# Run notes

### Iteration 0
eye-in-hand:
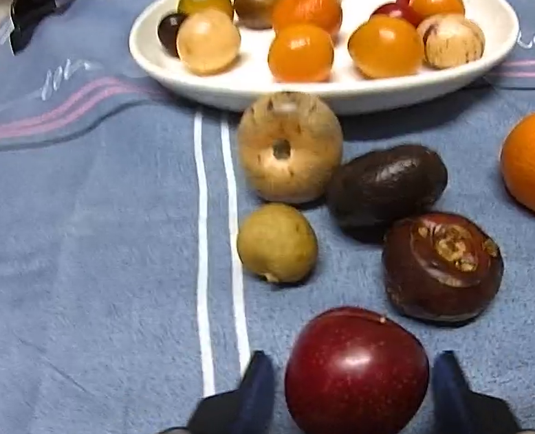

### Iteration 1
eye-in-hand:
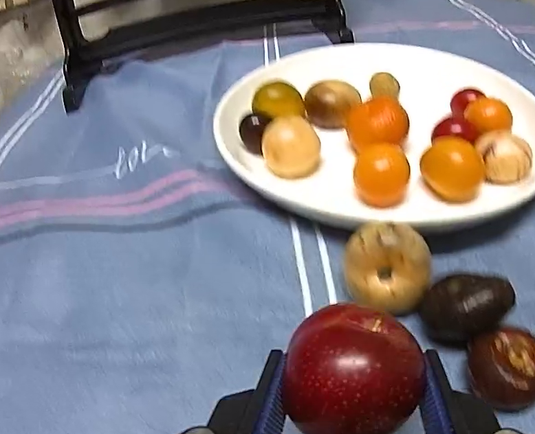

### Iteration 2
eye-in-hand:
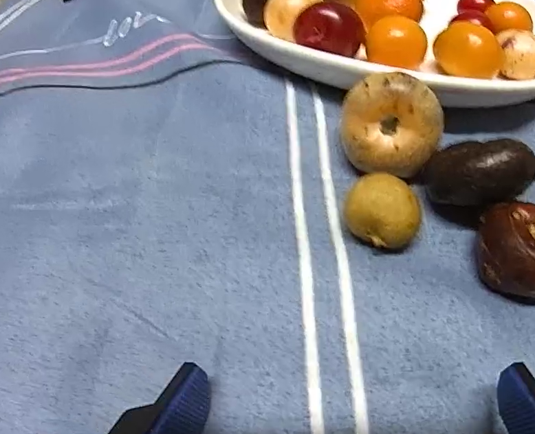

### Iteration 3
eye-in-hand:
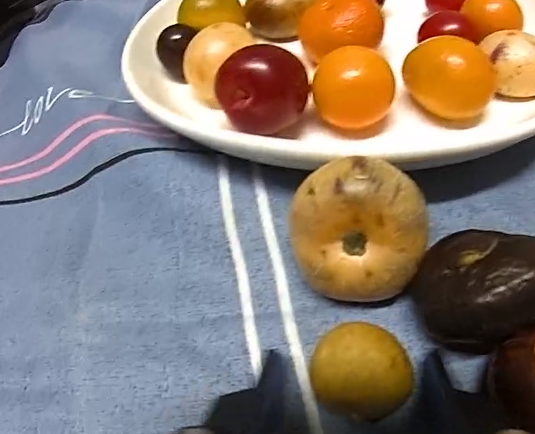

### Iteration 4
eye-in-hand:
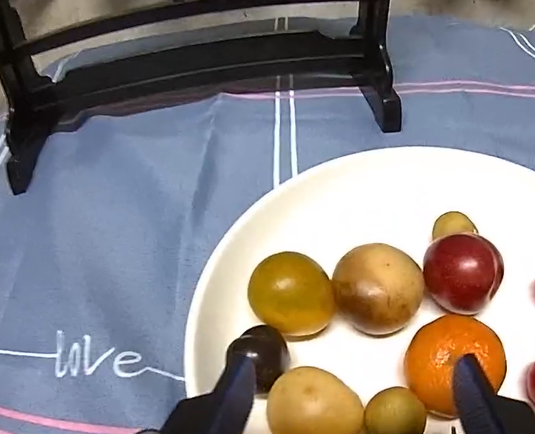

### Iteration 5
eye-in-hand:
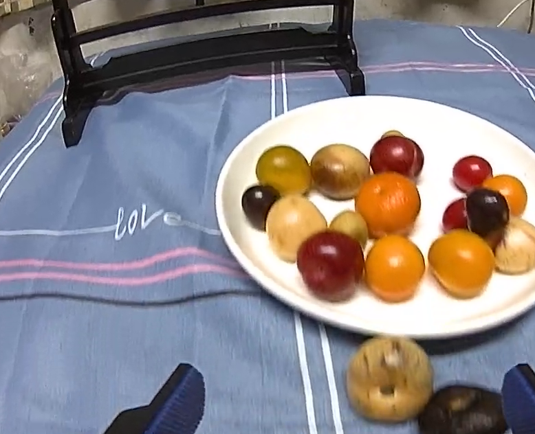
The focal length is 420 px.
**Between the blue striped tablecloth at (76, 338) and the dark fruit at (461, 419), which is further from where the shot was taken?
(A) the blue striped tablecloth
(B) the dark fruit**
(A)

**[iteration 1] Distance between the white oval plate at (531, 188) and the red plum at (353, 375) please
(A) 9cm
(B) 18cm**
(B)

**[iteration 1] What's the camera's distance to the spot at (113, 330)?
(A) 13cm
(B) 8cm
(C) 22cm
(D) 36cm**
(C)

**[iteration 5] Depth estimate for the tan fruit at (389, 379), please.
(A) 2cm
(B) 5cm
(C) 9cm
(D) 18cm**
(D)

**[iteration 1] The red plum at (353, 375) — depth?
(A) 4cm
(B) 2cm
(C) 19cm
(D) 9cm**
(D)

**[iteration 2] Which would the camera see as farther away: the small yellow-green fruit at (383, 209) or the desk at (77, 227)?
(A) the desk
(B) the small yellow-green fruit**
(A)

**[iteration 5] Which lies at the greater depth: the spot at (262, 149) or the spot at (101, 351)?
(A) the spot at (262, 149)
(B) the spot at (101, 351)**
(A)

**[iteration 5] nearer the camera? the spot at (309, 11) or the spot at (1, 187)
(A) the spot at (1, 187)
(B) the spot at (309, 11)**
(A)

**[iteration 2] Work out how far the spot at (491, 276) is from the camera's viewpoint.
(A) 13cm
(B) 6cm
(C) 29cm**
(A)

